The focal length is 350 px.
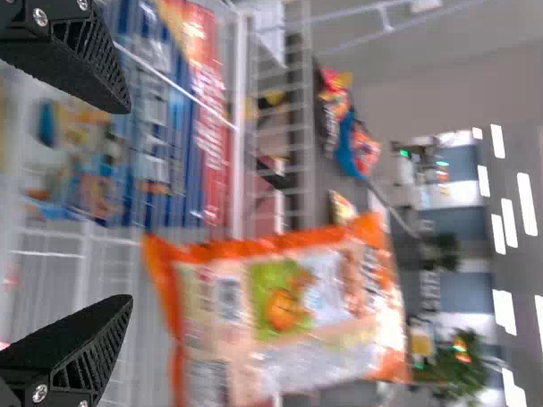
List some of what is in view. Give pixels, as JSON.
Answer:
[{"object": "leafy green plant", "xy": [465, 377]}]

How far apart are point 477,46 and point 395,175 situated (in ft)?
16.297

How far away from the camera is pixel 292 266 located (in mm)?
302

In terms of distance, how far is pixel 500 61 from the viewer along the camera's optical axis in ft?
4.878

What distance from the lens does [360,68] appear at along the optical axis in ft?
5.533

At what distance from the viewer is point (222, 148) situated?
0.444 metres

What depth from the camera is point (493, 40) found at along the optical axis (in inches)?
56.11

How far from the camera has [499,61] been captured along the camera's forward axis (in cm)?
148.7

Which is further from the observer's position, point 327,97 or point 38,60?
point 327,97

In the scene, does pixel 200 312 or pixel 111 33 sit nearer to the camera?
pixel 200 312

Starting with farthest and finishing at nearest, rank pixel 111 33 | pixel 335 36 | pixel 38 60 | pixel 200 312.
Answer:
pixel 335 36 → pixel 111 33 → pixel 200 312 → pixel 38 60

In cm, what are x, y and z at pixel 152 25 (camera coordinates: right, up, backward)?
(-13.4, 20.2, -39.5)

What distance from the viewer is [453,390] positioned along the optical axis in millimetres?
6400

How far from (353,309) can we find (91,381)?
239mm

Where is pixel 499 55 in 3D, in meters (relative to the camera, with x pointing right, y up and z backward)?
(0.955, 0.620, -1.458)

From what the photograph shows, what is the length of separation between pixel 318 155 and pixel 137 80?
973 mm

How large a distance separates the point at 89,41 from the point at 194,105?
0.969ft

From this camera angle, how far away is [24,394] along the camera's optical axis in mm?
90
